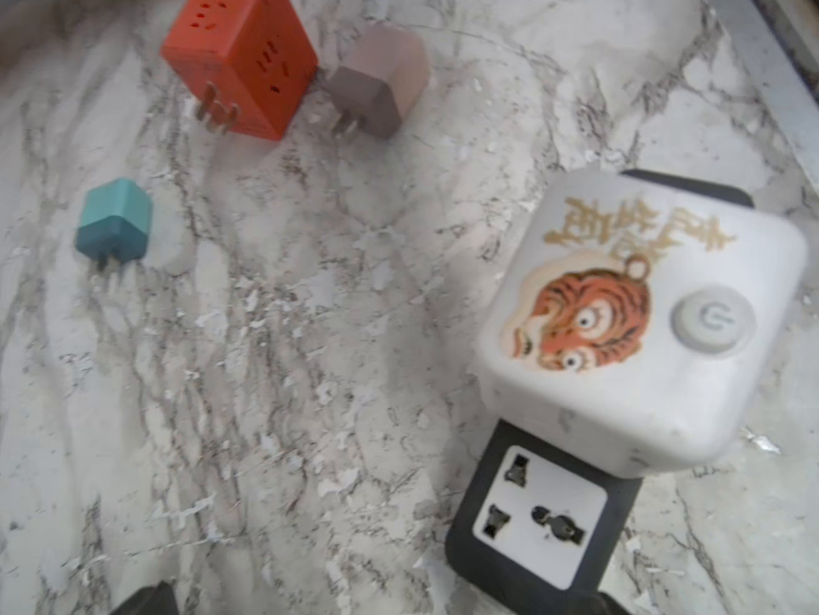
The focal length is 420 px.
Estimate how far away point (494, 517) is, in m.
0.15
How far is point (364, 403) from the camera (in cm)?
21.2
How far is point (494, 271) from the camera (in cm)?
20.6
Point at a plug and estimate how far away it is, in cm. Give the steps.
Position in the image: (377, 85)
Edge pixels: (344, 61), (411, 111)
Size in the image = sqrt((411 - 344)^2 + (111 - 61)^2) = 84 px
Physical size ≈ 4.5 cm
Distance from the camera = focal length * physical size / size in the image = 420 * 4.5 / 84 = 22.5 cm
